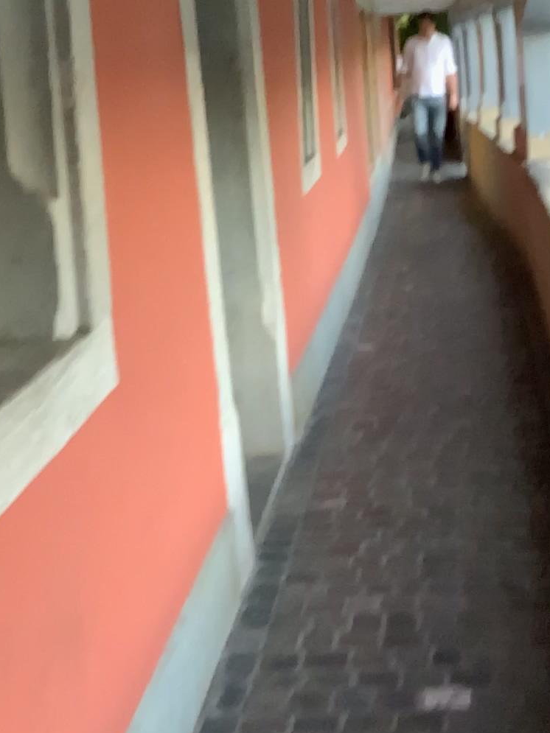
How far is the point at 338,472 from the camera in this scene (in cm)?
416

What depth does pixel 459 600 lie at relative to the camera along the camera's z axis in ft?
10.2

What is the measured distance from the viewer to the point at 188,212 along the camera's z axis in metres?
2.66

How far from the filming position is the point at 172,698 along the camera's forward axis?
2444mm

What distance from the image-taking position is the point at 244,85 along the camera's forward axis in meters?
3.96

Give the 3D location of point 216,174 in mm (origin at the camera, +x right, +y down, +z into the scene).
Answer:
(-192, -629, 3866)

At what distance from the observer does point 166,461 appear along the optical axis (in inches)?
102

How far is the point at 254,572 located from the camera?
335 cm

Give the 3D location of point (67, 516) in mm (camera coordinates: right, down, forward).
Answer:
(-334, 242, 1968)

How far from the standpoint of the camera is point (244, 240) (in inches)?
158

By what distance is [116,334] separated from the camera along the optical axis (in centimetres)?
235
